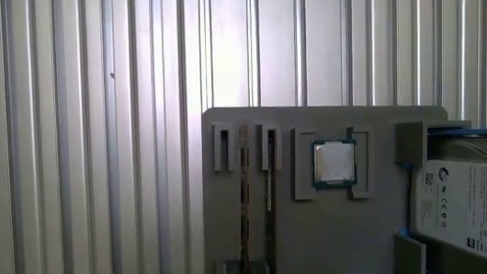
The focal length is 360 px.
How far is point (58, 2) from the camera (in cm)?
29.0
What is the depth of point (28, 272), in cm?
29.5
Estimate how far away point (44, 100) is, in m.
0.29
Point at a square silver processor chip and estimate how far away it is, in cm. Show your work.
Location: (334, 168)
Endpoints: (333, 141), (334, 185)
Span in pixels = √((334 - 333)² + (185 - 141)²) = 44 px
Actual span ≈ 3.5 cm
Distance = focal length × actual span / span in pixels = 360 × 3.5 / 44 = 28.6 cm
